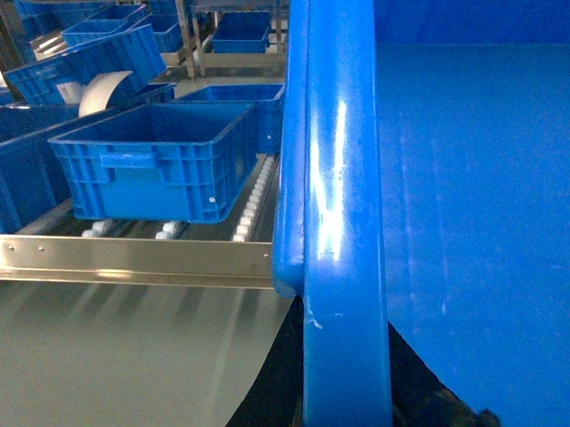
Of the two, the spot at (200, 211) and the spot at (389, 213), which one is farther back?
the spot at (200, 211)
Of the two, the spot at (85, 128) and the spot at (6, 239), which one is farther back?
the spot at (85, 128)
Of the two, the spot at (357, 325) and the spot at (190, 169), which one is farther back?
the spot at (190, 169)
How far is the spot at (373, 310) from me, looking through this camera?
67 mm
